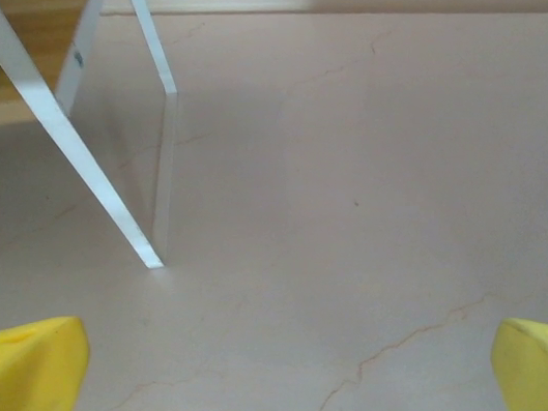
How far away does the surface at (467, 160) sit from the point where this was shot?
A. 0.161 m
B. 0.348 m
B. 0.348 m
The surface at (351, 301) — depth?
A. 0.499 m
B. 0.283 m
B. 0.283 m
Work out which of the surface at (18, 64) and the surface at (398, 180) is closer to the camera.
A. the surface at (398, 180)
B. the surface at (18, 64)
B. the surface at (18, 64)
